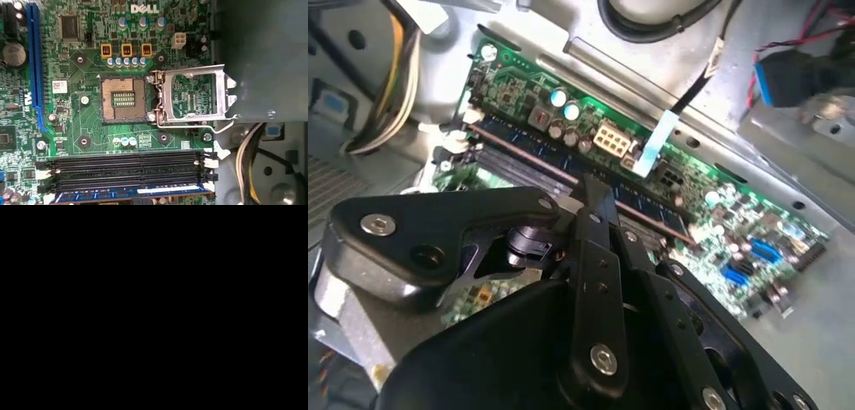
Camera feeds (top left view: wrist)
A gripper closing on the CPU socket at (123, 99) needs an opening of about 40 millimeters.
